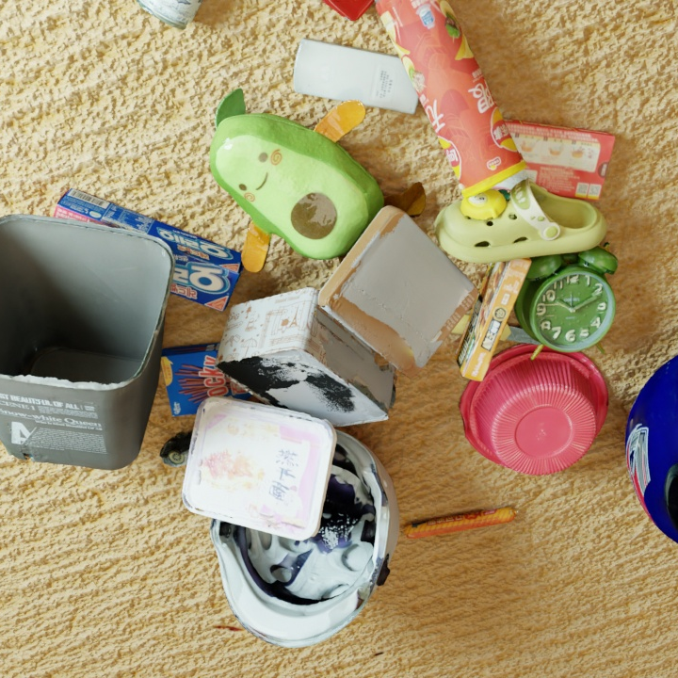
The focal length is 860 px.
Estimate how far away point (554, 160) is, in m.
0.948
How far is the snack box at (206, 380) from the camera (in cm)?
105.6
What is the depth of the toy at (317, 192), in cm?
92.7
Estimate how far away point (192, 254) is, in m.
0.933
